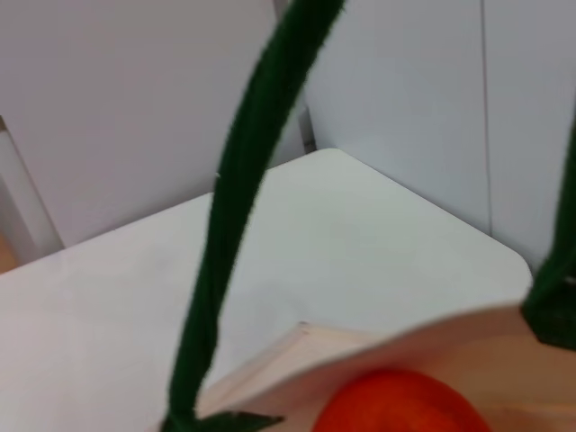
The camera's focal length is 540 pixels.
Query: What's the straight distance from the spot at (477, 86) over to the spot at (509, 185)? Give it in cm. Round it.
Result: 9 centimeters
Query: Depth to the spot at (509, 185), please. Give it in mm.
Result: 487 millimeters
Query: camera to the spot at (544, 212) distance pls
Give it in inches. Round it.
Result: 18 inches
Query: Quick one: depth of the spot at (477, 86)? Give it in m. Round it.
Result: 0.48 meters
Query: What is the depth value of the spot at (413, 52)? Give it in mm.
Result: 542 millimeters
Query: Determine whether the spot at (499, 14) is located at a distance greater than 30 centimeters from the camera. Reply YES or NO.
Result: YES
